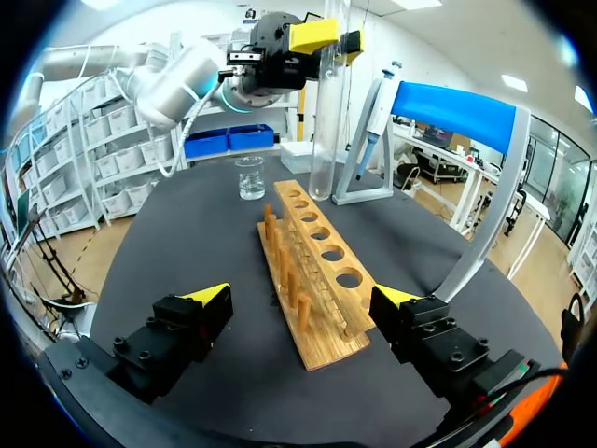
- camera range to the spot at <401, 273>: 10.0 inches
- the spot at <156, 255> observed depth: 10.5 inches
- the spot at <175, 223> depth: 13.5 inches
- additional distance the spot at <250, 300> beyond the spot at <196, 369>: 3.3 inches
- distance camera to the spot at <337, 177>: 21.3 inches
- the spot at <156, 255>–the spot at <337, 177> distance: 18.8 inches
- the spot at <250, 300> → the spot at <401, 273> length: 8.4 inches
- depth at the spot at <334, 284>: 5.6 inches
